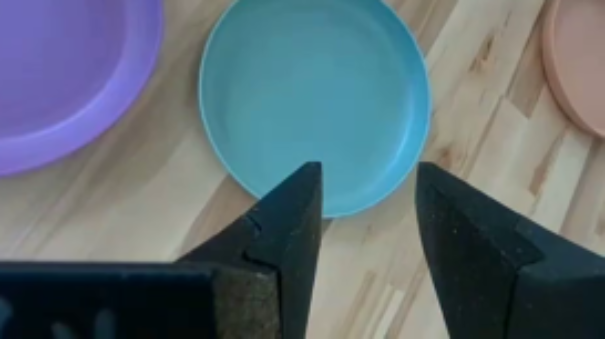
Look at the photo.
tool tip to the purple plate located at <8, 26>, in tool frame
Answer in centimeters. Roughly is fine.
21 cm to the left, 2 cm up, 16 cm forward
